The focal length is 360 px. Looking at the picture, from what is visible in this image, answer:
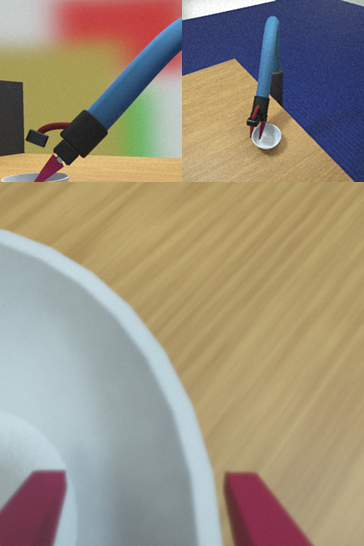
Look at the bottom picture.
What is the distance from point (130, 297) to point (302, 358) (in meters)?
0.055

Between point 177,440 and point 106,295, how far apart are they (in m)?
0.028

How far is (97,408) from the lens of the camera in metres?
0.079

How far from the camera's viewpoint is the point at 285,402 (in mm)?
101

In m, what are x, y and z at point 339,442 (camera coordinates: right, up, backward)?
(0.041, -0.021, -0.097)

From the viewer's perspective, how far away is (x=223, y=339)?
0.108 metres

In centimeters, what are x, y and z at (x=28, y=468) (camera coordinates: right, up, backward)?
(-3.8, -2.6, -8.6)

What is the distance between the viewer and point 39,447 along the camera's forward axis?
0.288 feet

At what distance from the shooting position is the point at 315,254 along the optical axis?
0.123 meters

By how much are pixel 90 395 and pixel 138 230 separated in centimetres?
7.1

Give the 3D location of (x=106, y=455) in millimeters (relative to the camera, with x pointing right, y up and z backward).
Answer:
(-17, -20, -78)

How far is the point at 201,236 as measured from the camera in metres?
0.124

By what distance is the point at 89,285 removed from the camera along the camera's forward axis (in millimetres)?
63

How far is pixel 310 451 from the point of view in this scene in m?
0.096

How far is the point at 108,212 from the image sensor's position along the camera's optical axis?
0.417 feet
